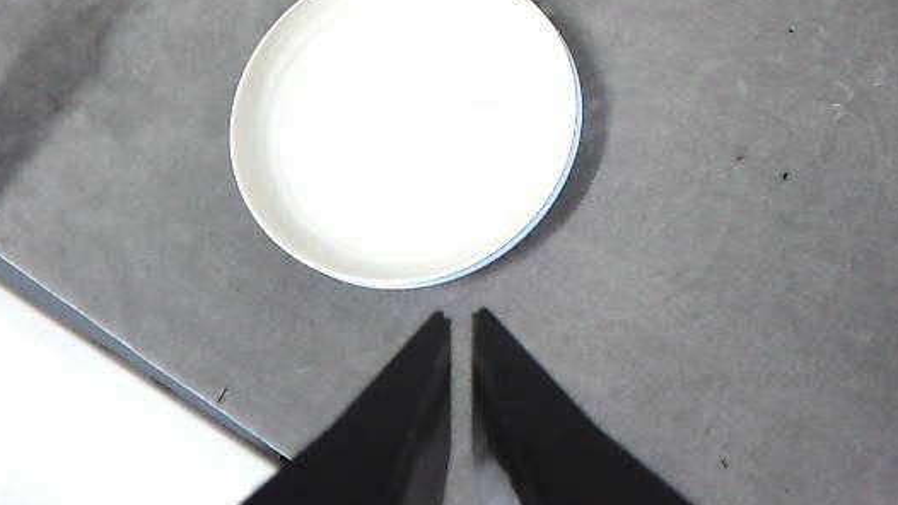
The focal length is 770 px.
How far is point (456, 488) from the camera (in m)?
0.39
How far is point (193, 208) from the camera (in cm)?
48.9
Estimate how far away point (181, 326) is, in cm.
45.9
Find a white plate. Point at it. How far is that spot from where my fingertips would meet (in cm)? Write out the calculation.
Where the fingertips would meet: at (463, 337), depth ≈ 12.3 cm
White plate: at (407, 104), depth ≈ 47.1 cm
Ahead = object depth - fingertip depth = 47.1 - 12.3 = 34.8 cm
Right of the fingertips ≈ -3.2 cm
Down from the fingertips ≈ -5.9 cm
Straight-line distance = sqrt(ahead^2 + right^2 + down^2) = sqrt(34.8^2 + (-3.2)^2 + (-5.9)^2) = 35.4 cm
